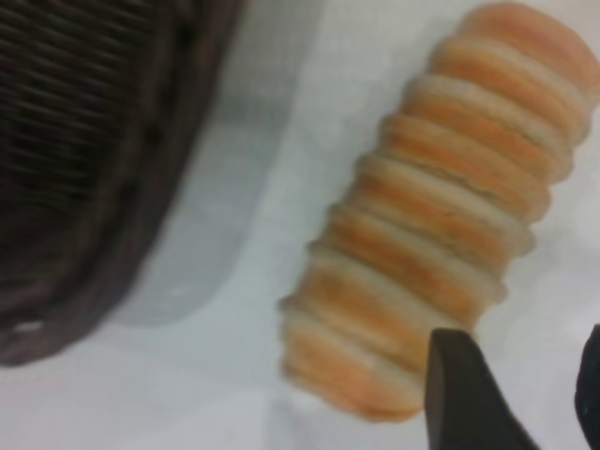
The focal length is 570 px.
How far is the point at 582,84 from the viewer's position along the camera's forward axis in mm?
187

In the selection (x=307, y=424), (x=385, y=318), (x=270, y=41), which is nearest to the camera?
(x=385, y=318)

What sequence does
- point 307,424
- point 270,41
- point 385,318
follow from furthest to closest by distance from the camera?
point 270,41, point 307,424, point 385,318

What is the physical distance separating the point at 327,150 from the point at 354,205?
4.8 centimetres

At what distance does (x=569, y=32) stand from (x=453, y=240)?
0.081 meters

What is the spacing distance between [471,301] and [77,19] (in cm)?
18.5

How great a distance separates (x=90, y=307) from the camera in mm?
129

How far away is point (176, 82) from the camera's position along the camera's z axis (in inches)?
5.16

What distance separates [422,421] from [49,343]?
0.138m

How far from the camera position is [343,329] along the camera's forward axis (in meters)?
0.174

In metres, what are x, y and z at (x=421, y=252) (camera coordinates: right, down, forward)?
(0.038, 0.007, 0.173)

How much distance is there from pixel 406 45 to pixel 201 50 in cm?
12.1

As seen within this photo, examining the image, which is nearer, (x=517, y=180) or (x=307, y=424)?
(x=517, y=180)

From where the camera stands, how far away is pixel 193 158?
8.93 inches

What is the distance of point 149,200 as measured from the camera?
13.0cm

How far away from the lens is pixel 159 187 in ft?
0.431

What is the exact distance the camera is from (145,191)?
0.129m

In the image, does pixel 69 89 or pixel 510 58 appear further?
pixel 69 89

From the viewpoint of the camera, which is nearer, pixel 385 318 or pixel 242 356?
pixel 385 318

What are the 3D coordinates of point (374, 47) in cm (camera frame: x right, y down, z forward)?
(3.2, -7.3, 23.0)

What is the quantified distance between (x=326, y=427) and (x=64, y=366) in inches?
3.97

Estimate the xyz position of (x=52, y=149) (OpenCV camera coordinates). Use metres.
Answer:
(-0.095, -0.031, 0.224)

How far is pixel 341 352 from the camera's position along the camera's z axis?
0.173 meters
